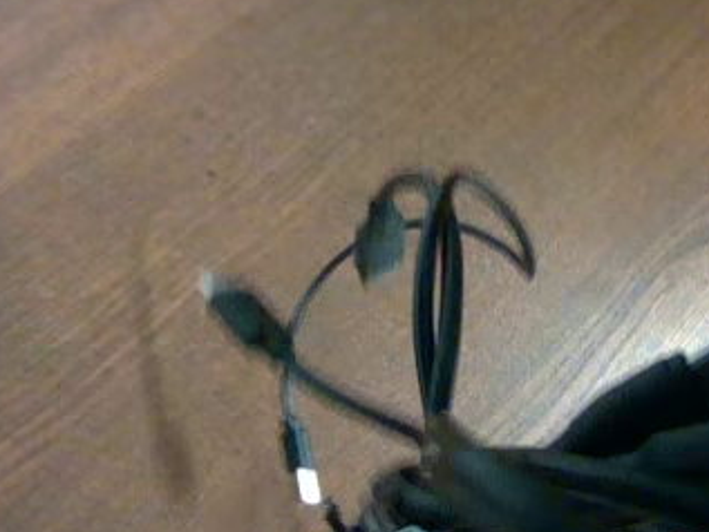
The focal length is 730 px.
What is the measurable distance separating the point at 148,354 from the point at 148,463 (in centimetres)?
5.0

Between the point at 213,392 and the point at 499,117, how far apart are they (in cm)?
21.8

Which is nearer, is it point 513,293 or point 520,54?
point 513,293

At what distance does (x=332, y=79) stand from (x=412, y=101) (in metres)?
0.045

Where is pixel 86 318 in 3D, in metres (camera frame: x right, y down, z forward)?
(-0.120, 0.025, 0.360)

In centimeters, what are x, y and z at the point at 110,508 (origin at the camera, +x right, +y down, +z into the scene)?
(-10.6, 10.7, 33.7)

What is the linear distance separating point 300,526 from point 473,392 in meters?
0.106

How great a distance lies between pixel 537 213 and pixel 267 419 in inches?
7.24

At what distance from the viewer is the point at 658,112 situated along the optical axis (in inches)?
17.13

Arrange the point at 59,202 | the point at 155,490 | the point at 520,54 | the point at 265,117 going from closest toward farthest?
the point at 155,490
the point at 59,202
the point at 265,117
the point at 520,54

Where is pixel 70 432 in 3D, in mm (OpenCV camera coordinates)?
(-123, 74, 344)

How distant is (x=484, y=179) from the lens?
40.6 cm

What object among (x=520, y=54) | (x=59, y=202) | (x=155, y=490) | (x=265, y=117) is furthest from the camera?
(x=520, y=54)

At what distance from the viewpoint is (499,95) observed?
0.424 meters

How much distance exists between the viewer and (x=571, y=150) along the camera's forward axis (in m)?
0.419

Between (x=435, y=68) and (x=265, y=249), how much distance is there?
0.145m

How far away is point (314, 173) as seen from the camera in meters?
0.395

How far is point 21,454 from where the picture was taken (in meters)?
0.340

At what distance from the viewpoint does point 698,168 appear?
1.404ft

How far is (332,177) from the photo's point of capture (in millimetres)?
395

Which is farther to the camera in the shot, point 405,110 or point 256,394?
point 405,110

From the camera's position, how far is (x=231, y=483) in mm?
344

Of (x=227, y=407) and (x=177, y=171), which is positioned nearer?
(x=227, y=407)
